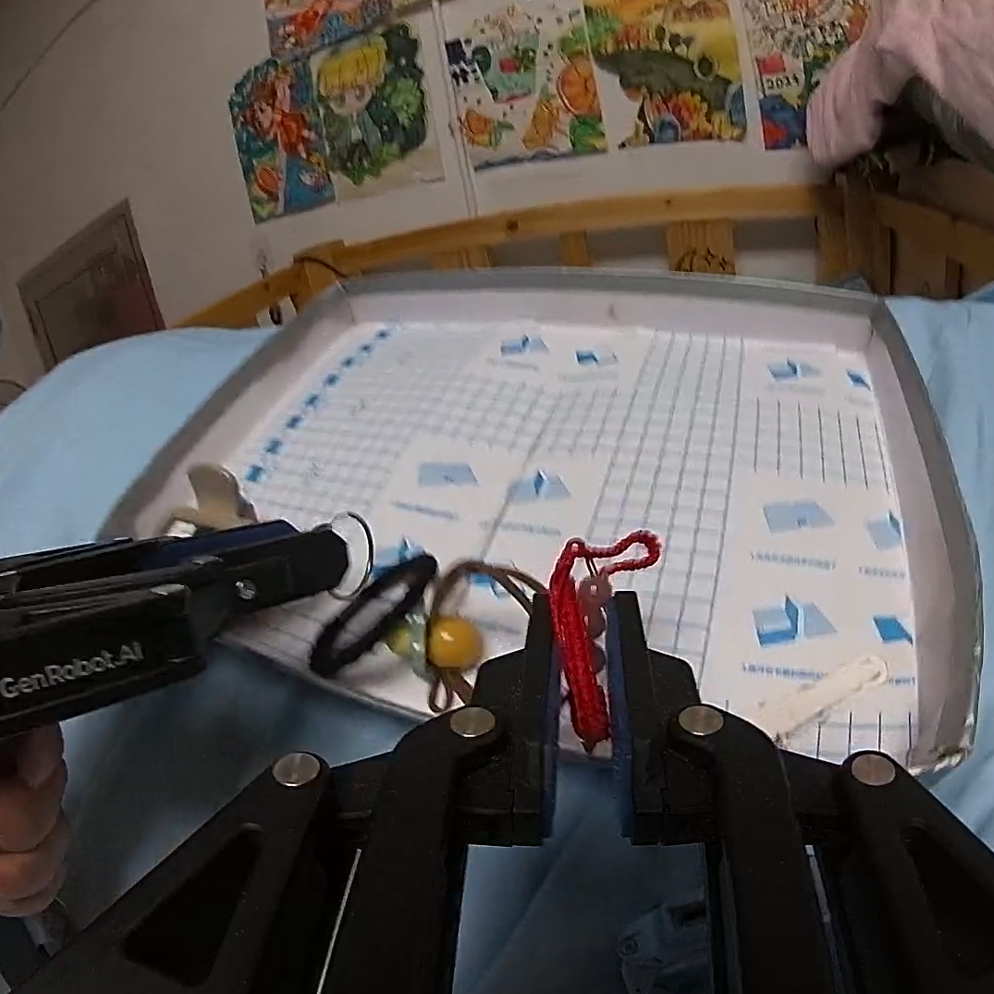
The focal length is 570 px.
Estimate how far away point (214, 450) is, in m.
0.272
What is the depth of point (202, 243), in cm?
113.7
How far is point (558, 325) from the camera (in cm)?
32.9
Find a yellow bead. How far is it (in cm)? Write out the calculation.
Location: (453, 644)
Edge pixels: (426, 643), (483, 643)
Apparent size = 483 - 426 = 57 px
Real size ~ 1.8 cm
Distance = focal length * real size / apparent size = 570 * 1.8 / 57 = 18.0 cm
